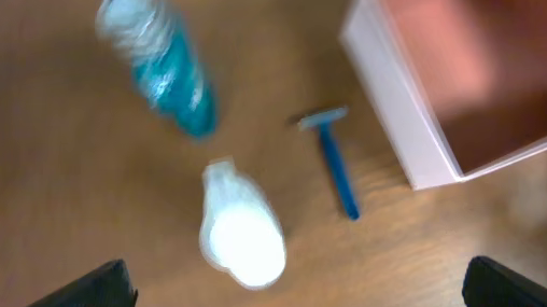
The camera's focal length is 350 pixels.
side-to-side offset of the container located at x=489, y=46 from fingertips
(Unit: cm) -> 21.7 cm to the right.
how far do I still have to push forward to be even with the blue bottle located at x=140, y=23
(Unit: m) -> That'd be 0.143 m.
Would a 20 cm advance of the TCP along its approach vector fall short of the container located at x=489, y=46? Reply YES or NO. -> YES
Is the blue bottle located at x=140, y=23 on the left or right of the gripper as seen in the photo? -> Left, as far as I can tell.
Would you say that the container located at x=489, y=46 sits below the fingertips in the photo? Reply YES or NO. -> NO.
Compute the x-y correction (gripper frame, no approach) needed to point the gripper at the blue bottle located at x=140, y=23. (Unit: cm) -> You'd move 9.3 cm to the left and 5.1 cm up.
